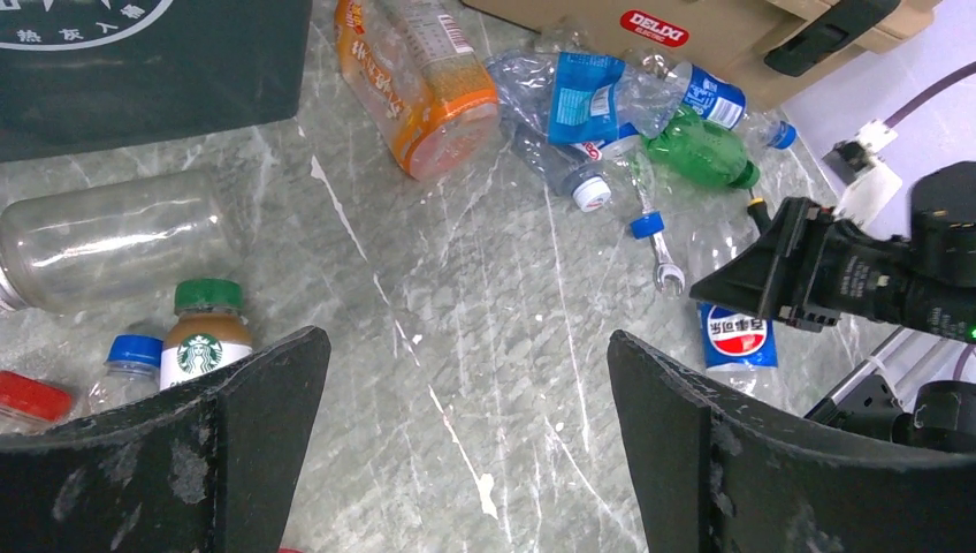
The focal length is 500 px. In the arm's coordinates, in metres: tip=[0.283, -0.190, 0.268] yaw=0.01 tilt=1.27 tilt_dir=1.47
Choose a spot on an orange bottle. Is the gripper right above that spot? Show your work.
Orange bottle: at (420, 81)
Going straight down, the gripper lands at: (361, 414)
Gap right in the picture ≈ 0.006 m
Gap up in the picture ≈ 0.221 m
Picture right, in the arm's axes = (cos(yaw), sin(yaw)) = (cos(0.01), sin(0.01)) = (1.000, 0.010)
Picture up, in the arm's axes = (-sin(yaw), cos(yaw)) = (-0.010, 1.000)
Move = gap right × picture right + gap up × picture up = 0.006 × (1.000, 0.010) + 0.221 × (-0.010, 1.000) = (0.004, 0.221) m
Goal = tip + move = (0.283, -0.190) + (0.004, 0.221) = (0.287, 0.031) m
Distance to move = √(0.004² + 0.221²) = 0.221 m
Lined up (within 0.02 m)? 0.221 ≥ 0.02, so no
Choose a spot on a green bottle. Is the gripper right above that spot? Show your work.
Green bottle: at (698, 150)
Going straight down, the gripper lands at: (361, 414)
Gap right in the picture ≈ 0.305 m
Gap up in the picture ≈ 0.272 m
Picture right, in the arm's axes = (cos(yaw), sin(yaw)) = (cos(0.01), sin(0.01)) = (1.000, 0.010)
Picture up, in the arm's axes = (-sin(yaw), cos(yaw)) = (-0.010, 1.000)
Move = gap right × picture right + gap up × picture up = 0.305 × (1.000, 0.010) + 0.272 × (-0.010, 1.000) = (0.302, 0.275) m
Goal = tip + move = (0.283, -0.190) + (0.302, 0.275) = (0.585, 0.085) m
Distance to move = √(0.302² + 0.275²) = 0.408 m
Lined up (within 0.02 m)? 0.408 ≥ 0.02, so no
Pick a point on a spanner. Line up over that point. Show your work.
Spanner: at (665, 260)
Going straight down, the gripper lands at: (361, 414)
Gap right in the picture ≈ 0.287 m
Gap up in the picture ≈ 0.164 m
Picture right, in the arm's axes = (cos(yaw), sin(yaw)) = (cos(0.01), sin(0.01)) = (1.000, 0.010)
Picture up, in the arm's axes = (-sin(yaw), cos(yaw)) = (-0.010, 1.000)
Move = gap right × picture right + gap up × picture up = 0.287 × (1.000, 0.010) + 0.164 × (-0.010, 1.000) = (0.285, 0.167) m
Goal = tip + move = (0.283, -0.190) + (0.285, 0.167) = (0.568, -0.023) m
Distance to move = √(0.285² + 0.167²) = 0.330 m
Lined up before the move (within 0.02 m)? 0.330 ≥ 0.02, so no
